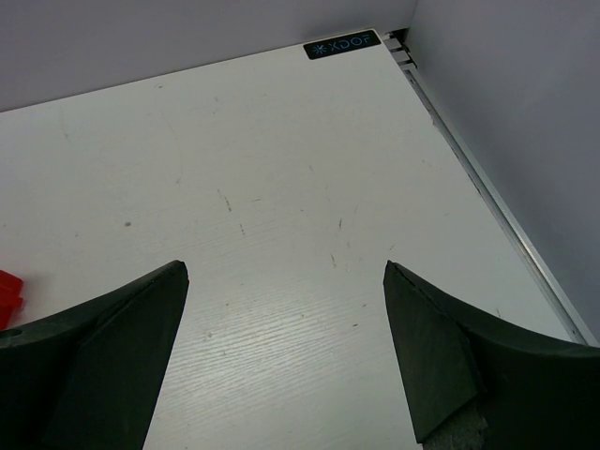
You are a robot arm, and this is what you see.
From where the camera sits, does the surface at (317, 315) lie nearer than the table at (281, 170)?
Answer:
yes
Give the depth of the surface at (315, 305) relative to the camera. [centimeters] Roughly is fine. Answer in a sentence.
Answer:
The range from the camera to the surface at (315, 305) is 37 cm.
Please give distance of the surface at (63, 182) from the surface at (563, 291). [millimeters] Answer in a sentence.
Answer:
The direct distance between the surface at (63, 182) and the surface at (563, 291) works out to 583 mm.
